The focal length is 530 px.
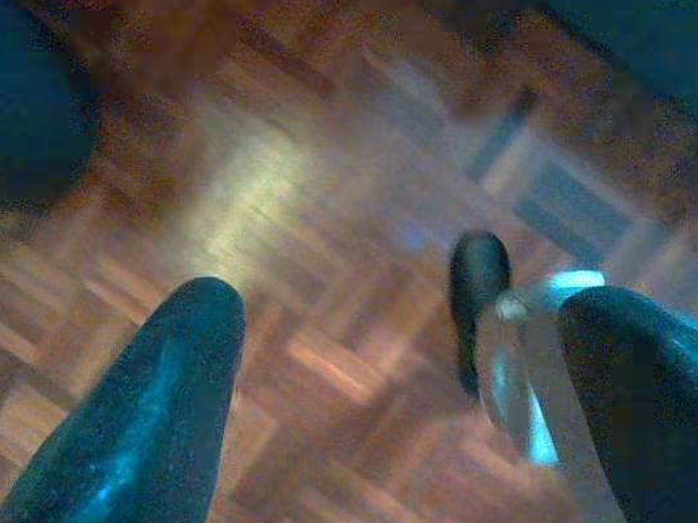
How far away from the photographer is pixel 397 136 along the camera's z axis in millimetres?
623

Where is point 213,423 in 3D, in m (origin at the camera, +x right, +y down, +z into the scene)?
(-0.020, 0.024, 0.078)

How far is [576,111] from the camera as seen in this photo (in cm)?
62.3

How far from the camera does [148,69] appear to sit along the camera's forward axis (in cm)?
62.3

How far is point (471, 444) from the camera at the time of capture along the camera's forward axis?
636mm

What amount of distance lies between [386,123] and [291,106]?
0.113 metres

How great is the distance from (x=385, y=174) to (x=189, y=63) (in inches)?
10.27

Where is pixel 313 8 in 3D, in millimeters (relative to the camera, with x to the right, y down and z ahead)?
(-41, -293, 620)

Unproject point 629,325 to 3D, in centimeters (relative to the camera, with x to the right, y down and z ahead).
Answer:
(4.4, 1.0, 8.0)

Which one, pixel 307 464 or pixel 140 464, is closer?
pixel 140 464

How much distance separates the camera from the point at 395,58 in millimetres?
620

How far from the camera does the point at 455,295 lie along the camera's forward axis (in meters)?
0.625

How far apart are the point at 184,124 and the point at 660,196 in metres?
0.575

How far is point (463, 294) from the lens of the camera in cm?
61.7

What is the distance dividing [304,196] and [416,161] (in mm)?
139

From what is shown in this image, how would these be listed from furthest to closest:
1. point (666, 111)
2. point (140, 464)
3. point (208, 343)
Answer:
point (666, 111), point (208, 343), point (140, 464)

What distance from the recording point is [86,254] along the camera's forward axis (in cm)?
62.7

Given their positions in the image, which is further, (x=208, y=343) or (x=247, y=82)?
(x=247, y=82)

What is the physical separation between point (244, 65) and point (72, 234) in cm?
28.2

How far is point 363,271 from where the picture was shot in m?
0.628

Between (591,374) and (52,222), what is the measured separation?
667 millimetres

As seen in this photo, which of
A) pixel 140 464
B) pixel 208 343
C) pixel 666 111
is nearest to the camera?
pixel 140 464

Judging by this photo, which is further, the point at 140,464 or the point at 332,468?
the point at 332,468
